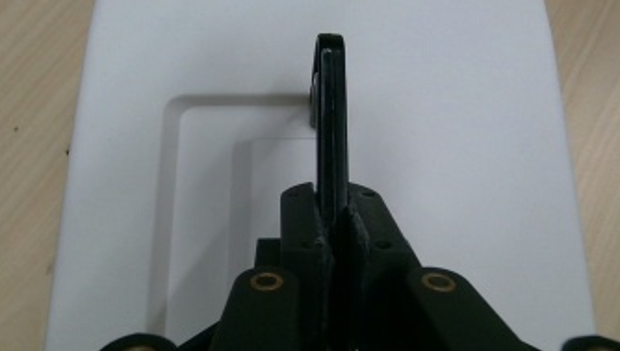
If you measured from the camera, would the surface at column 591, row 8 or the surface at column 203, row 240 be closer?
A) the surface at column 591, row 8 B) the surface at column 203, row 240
B
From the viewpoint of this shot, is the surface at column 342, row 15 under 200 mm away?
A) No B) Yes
B
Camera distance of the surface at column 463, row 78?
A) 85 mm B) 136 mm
B
